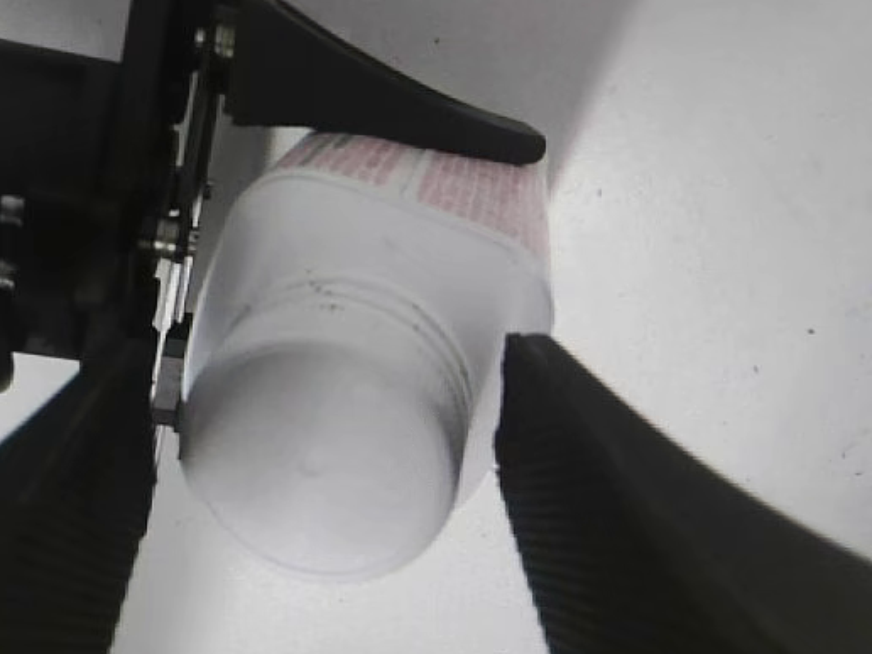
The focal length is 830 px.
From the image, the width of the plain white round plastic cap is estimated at 4 cm.
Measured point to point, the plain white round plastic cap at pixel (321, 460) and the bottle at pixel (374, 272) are 3 cm apart.
